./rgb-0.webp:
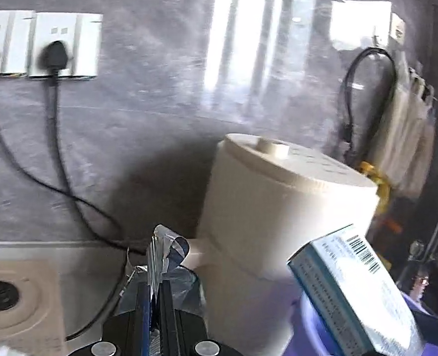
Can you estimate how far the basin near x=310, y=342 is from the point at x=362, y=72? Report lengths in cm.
57.3 cm.
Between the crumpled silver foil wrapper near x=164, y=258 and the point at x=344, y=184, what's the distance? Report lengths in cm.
24.8 cm.
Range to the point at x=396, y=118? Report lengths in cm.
59.9 cm.
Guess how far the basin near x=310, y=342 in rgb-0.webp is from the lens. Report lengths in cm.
20.3 cm.
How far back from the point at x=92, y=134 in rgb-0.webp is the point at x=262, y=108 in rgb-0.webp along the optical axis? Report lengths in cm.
11.5 cm.
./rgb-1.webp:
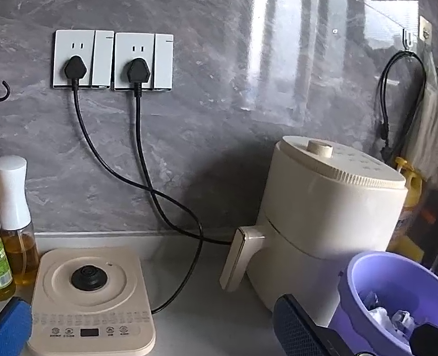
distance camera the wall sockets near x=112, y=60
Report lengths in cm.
40.1 cm.
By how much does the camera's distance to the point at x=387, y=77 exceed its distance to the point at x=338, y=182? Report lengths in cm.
24.3 cm.
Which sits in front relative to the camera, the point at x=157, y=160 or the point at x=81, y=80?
The point at x=81, y=80.
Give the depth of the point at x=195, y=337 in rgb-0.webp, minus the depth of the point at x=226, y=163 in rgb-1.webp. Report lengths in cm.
-45.6 cm.
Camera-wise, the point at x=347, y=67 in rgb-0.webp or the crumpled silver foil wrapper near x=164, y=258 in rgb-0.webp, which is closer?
The crumpled silver foil wrapper near x=164, y=258 in rgb-0.webp.
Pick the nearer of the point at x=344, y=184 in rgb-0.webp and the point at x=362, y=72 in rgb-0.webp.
The point at x=344, y=184 in rgb-0.webp.
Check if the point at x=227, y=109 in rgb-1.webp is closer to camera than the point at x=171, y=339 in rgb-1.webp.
No.
